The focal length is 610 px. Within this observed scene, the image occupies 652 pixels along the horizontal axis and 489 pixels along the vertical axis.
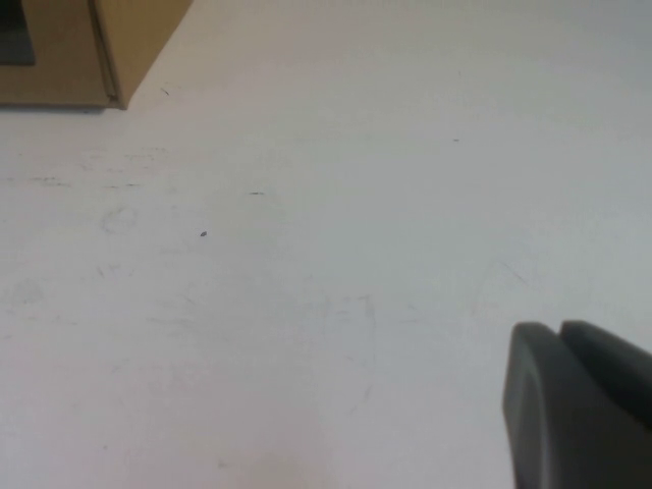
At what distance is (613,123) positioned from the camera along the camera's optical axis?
45.6 centimetres

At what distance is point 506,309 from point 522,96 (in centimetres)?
24.4

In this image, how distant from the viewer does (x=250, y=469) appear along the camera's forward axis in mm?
246

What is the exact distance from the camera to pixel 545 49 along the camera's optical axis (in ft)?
1.839

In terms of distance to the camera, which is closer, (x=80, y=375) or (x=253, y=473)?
(x=253, y=473)

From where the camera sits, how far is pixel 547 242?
0.352 m

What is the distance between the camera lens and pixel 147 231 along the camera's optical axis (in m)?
0.363

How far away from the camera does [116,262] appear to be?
13.49 inches

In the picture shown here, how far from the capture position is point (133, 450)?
9.96 inches

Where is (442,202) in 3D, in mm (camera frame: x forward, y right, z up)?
(383, 78, 31)

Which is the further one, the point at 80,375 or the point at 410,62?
the point at 410,62

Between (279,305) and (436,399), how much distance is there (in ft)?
0.304

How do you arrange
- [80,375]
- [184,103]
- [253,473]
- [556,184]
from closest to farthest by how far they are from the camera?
[253,473] < [80,375] < [556,184] < [184,103]

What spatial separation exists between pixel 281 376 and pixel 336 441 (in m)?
0.041

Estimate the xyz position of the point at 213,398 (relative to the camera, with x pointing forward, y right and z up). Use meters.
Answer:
(0.272, -0.046, -0.065)

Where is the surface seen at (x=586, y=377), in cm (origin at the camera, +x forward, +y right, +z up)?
(8.5, 3.7, -1.7)

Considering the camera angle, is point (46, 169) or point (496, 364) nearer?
point (496, 364)

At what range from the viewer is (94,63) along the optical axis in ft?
1.473

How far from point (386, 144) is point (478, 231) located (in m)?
0.111

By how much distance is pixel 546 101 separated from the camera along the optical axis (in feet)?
1.589

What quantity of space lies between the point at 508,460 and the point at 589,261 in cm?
14.1

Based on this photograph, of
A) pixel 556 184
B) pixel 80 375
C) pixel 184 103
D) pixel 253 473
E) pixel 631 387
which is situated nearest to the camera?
pixel 631 387

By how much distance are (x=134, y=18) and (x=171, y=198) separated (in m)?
0.186
